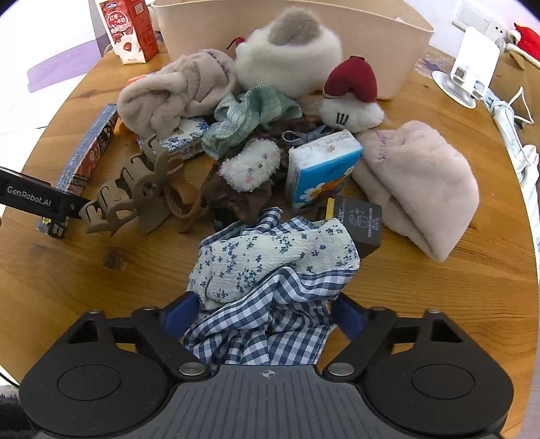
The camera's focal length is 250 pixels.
Q1. please estimate depth for the spot at pixel (x=367, y=80)
Tell me briefly.
A1. Close to 129 mm.

Q2. How much distance separates the camera from the spot at pixel (x=275, y=337)? Tell me briefly.
A2. 126 mm from the camera.

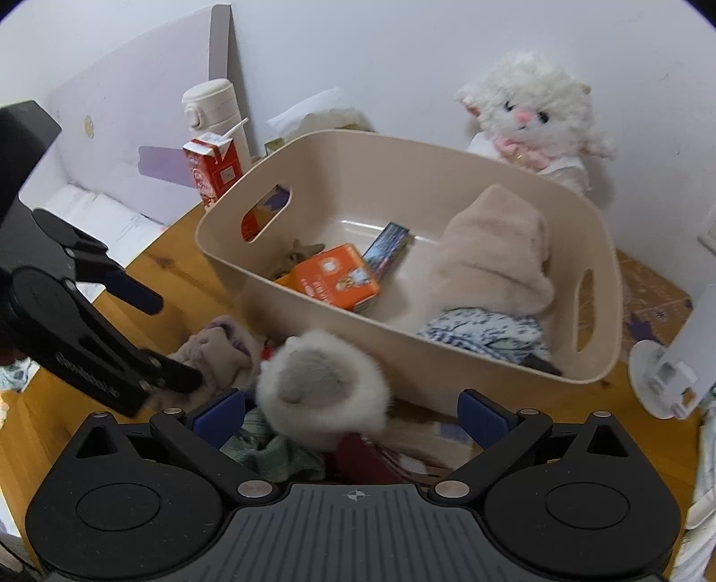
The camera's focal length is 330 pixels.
Q3. please estimate depth for the spot at pixel (x=201, y=519)
Tell me briefly.
A3. Close to 45 mm.

Q4. How much distance separates the camera from the spot at pixel (x=564, y=417)? Tell me briefly.
A4. 217 mm from the camera.

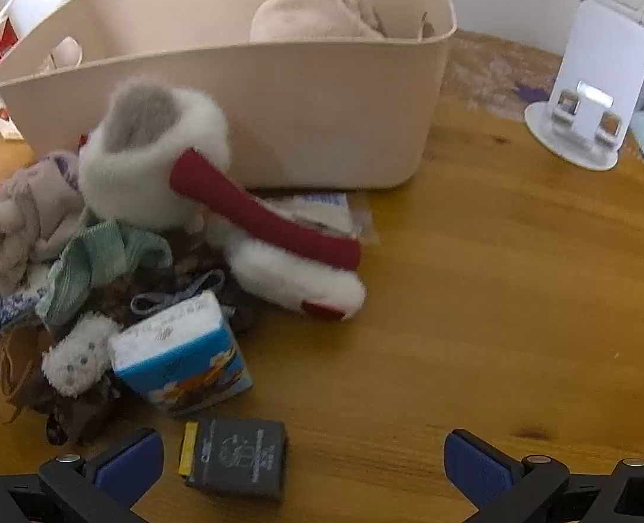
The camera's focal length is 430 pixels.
Q5. please estimate depth for the spot at pixel (x=175, y=435)
Tell me briefly.
A5. Close to 178 mm.

Q6. How much distance separates the camera from the spot at pixel (x=575, y=310)? Tell me briefly.
A6. 213 mm from the camera.

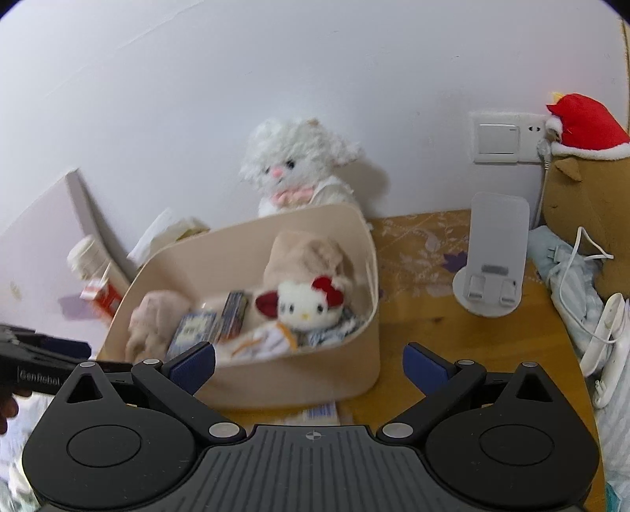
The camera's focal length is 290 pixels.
Q7. please estimate depth for the spot at pixel (x=477, y=331)
Tell me briefly.
A7. Close to 275 mm.

Q8. How much distance separates the camera from the spot at pixel (x=386, y=277)? Tell me briefly.
A8. 364 mm from the camera.

